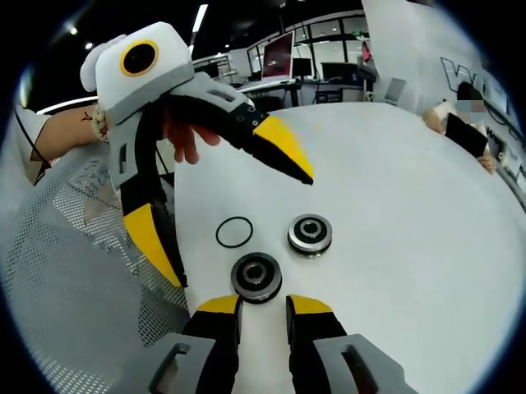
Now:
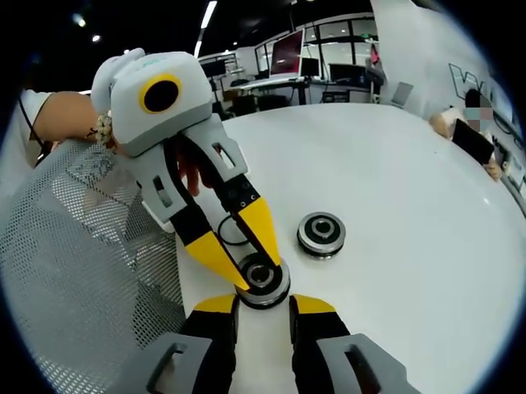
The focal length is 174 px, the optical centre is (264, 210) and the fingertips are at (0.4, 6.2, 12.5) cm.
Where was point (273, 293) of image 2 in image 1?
[266, 288]
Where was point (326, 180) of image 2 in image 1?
[315, 182]
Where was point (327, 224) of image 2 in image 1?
[314, 225]
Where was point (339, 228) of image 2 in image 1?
[325, 228]
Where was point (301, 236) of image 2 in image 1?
[290, 237]
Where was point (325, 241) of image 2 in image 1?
[313, 241]
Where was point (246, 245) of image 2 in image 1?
[242, 247]
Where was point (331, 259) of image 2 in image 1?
[320, 257]
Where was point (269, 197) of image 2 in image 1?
[261, 201]
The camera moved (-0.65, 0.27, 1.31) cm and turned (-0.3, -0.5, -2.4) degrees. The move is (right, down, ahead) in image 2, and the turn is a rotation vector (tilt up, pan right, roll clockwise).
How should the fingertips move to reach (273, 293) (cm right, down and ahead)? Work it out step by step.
Same point in image 1: (266, 288)
Lens distortion: small
Without the rotation = (266, 288) rotated by (0.3, 0.5, 2.4) degrees = (264, 287)
Disparity in x = 264 - 273 = -9 px, too small to triangulate
Estimated depth ≈ 11.1 cm
Right of the camera ≈ 0.6 cm
Down from the camera ≈ 5.8 cm
From the fingertips = (right, down, depth) - fingertips = (0.6, 5.8, 11.1) - (0.4, 6.2, 12.5) = (0.2, -0.4, -1.4) cm
Between the fingers? yes
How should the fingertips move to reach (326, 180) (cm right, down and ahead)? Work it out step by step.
Same point in image 1: (315, 182)
Lens distortion: small
Without the rotation = (315, 182) rotated by (0.3, 0.5, 2.4) degrees = (318, 183)
Disparity in x = 318 - 326 = -8 px, too small to triangulate
Estimated depth ≈ 22.1 cm
Right of the camera ≈ 8.3 cm
Down from the camera ≈ -4.1 cm
From the fingertips = (right, down, depth) - fingertips = (8.3, -4.1, 22.1) - (0.4, 6.2, 12.5) = (7.9, -10.3, 9.6) cm
Between the fingers? no
